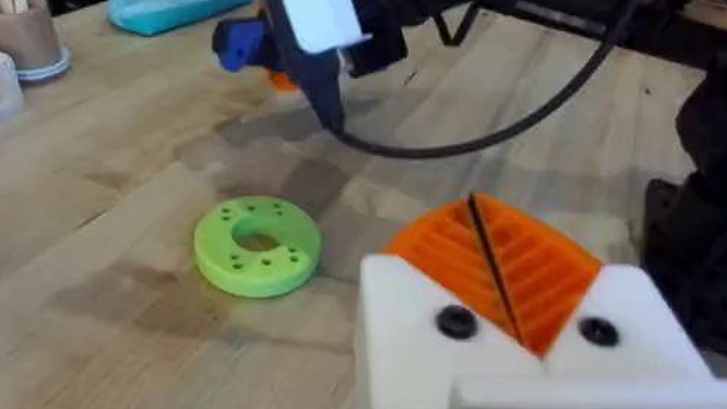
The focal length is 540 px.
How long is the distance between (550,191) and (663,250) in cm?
10.7

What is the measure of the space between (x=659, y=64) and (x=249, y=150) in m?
0.660

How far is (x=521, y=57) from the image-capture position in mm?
773

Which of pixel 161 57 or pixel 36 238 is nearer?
pixel 36 238

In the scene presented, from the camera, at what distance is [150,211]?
410mm

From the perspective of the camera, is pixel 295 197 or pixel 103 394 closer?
pixel 103 394

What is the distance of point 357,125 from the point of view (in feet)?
1.828

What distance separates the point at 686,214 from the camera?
433 mm

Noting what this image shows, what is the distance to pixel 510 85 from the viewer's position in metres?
0.690

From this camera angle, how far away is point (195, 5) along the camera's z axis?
26.73 inches

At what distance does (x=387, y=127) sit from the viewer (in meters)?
0.564

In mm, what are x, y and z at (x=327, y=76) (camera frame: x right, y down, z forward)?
(-20, -70, 294)

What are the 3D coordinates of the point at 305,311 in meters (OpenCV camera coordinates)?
(-0.039, 0.071, 0.359)

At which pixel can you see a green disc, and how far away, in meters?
(257, 246), 0.395 meters

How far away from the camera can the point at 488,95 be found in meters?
0.658

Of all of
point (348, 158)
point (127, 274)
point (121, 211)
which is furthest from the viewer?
point (348, 158)

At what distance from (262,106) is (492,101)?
0.902 ft

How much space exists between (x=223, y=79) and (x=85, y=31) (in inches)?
7.72
